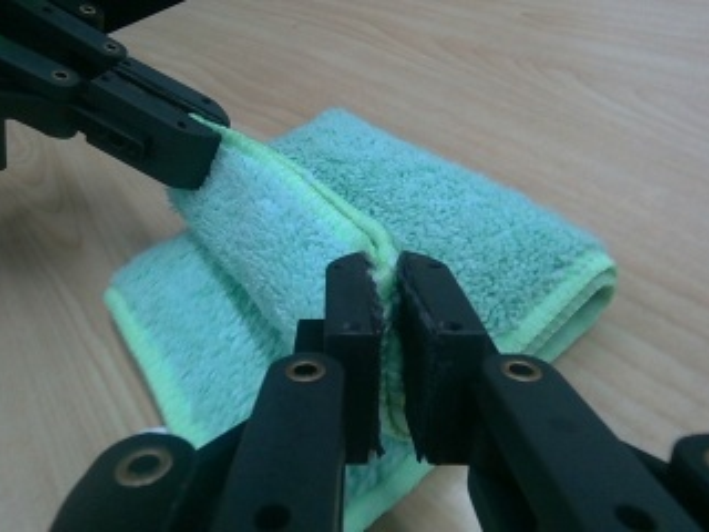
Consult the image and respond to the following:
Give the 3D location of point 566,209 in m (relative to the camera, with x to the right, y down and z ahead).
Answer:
(0.078, -0.021, 0.178)

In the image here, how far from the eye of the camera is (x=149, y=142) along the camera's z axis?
0.146m

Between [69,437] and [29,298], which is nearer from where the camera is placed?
[69,437]

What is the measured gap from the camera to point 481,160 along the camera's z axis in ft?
0.679

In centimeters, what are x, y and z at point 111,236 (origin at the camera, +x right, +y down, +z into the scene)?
(-11.1, -1.4, 21.7)

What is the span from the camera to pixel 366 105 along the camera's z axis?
0.842 ft

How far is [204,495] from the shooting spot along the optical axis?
0.054 metres

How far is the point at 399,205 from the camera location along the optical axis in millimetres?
153

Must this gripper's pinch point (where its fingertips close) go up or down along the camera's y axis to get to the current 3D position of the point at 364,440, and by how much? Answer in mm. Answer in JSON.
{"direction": "down", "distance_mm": 21}

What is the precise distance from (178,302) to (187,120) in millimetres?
59

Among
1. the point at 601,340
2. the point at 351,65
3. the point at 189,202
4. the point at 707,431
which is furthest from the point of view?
the point at 351,65

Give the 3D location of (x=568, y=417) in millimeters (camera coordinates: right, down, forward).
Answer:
(26, 18, 58)

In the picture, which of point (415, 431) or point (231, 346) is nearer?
point (415, 431)

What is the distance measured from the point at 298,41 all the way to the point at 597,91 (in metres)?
0.206

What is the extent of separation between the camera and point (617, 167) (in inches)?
7.44

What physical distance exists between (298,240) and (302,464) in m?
0.068

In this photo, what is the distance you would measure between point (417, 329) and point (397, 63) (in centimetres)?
24.5

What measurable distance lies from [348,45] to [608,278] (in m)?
0.258

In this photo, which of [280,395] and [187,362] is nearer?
[280,395]

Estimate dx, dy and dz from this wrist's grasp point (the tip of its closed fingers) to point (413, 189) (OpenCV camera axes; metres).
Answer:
(0.013, -0.031, 0.046)

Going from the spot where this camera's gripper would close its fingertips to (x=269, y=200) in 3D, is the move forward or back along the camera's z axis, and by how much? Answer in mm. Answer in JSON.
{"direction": "forward", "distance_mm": 20}

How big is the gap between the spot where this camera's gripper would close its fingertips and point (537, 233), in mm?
46

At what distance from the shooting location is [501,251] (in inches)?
4.89

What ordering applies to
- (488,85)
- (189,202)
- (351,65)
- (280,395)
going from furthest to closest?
1. (351,65)
2. (488,85)
3. (189,202)
4. (280,395)

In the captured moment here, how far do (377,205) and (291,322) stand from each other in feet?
0.207

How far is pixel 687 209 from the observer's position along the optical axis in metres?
0.168

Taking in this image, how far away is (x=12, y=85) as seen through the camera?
0.134 meters
